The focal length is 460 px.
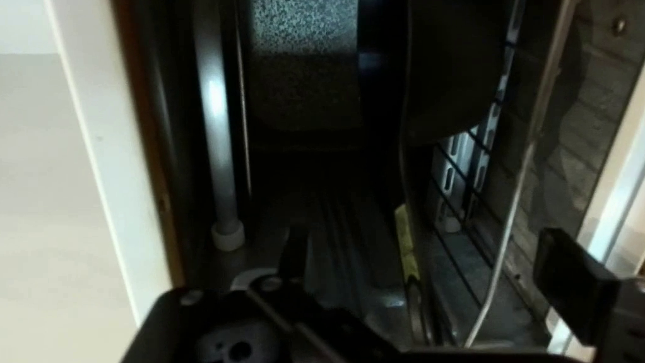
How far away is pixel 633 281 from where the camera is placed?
114mm

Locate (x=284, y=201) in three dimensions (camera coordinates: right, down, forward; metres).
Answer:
(-0.026, 0.014, 0.320)

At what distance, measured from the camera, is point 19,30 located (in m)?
2.081

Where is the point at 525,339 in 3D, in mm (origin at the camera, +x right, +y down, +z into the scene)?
(96, 75, 215)

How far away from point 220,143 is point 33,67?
2.304 m

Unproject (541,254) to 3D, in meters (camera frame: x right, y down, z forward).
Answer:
(0.074, 0.025, 0.154)

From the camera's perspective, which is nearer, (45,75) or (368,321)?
(368,321)

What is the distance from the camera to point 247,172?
0.893ft

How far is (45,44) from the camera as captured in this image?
84.02 inches

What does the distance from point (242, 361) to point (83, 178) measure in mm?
1901

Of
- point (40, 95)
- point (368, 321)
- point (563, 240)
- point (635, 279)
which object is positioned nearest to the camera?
point (635, 279)

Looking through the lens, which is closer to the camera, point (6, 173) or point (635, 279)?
point (635, 279)

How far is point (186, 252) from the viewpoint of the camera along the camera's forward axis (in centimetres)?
18.1

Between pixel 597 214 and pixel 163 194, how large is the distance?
0.484 feet

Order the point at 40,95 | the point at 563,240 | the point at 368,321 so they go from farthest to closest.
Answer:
1. the point at 40,95
2. the point at 368,321
3. the point at 563,240

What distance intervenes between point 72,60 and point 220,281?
0.157m

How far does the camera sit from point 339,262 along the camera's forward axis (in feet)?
0.867

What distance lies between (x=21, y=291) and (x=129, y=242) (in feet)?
5.676

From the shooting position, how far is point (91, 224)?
169.0cm

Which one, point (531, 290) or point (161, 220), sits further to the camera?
point (531, 290)

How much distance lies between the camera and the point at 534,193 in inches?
9.03

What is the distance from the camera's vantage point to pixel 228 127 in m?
0.248

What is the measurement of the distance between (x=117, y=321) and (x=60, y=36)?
5.237 feet
